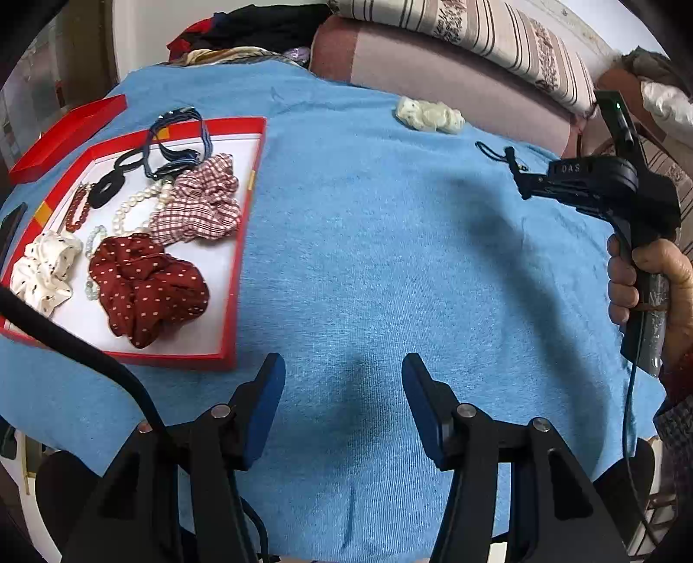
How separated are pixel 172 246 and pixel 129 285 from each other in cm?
6.0

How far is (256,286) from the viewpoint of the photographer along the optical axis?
6.69 inches

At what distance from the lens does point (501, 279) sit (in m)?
0.220

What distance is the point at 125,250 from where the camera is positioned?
0.407ft

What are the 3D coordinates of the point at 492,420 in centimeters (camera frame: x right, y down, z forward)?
(4.6, 4.1, 6.7)

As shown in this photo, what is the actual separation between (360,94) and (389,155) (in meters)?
0.234

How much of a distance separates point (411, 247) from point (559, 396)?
19.3 centimetres

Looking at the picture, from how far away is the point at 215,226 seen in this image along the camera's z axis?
0.490ft

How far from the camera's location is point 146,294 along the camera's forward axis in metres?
0.110

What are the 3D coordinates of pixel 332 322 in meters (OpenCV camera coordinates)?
(-0.008, 0.021, 0.167)

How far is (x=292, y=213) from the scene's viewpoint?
0.690ft

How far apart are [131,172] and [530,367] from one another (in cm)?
43.3

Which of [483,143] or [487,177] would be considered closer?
[487,177]

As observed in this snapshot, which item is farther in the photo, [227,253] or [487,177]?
[487,177]

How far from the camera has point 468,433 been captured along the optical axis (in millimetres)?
65

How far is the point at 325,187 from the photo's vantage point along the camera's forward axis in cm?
23.5

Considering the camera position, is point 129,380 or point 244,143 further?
point 244,143

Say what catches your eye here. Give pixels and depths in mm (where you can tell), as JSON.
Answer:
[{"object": "blue terry cloth", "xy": [367, 260], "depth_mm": 198}, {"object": "cream fluffy scrunchie", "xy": [429, 114], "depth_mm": 336}, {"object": "white speckled scrunchie", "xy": [43, 271]}, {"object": "pearl bracelet", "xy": [134, 210]}, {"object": "dark red dotted scrunchie", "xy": [146, 285], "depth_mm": 112}, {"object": "red-and-white checked scrunchie", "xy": [199, 208], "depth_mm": 149}]
